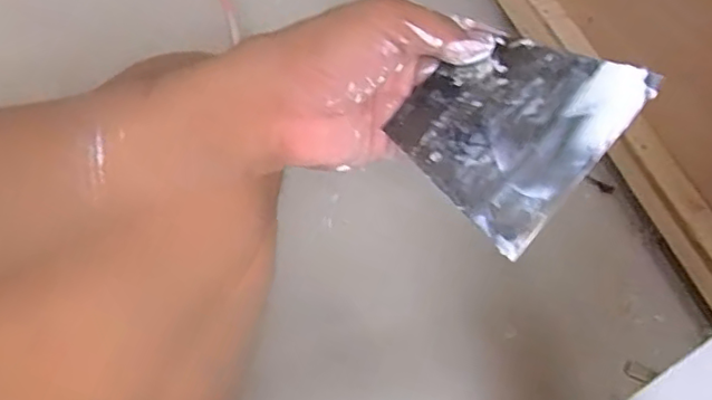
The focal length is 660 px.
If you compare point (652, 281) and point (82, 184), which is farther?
point (652, 281)

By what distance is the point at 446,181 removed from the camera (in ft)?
1.03

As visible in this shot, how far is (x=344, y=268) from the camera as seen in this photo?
799 millimetres

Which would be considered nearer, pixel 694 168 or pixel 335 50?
pixel 335 50

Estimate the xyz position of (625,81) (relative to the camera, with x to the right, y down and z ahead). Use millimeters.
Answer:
(124, -55, 306)

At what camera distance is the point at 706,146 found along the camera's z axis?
0.68 metres

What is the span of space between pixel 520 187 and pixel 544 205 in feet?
0.04

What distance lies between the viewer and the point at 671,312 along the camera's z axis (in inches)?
28.13

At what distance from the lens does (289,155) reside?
326 mm

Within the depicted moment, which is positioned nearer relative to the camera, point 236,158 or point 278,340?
point 236,158

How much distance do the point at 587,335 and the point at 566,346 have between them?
0.03 m

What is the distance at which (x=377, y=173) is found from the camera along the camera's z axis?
2.756 ft

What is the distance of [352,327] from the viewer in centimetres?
75.9

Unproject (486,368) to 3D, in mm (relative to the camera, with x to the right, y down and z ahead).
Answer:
(141, 182, 719)

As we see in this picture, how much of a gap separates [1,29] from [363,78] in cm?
122.8

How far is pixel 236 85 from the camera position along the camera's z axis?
31.1cm

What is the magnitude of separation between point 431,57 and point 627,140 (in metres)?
0.49

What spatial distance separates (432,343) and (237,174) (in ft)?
1.57

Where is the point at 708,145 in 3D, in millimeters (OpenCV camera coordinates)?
(361, -55, 681)

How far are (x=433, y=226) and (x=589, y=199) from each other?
194mm

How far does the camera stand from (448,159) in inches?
12.71
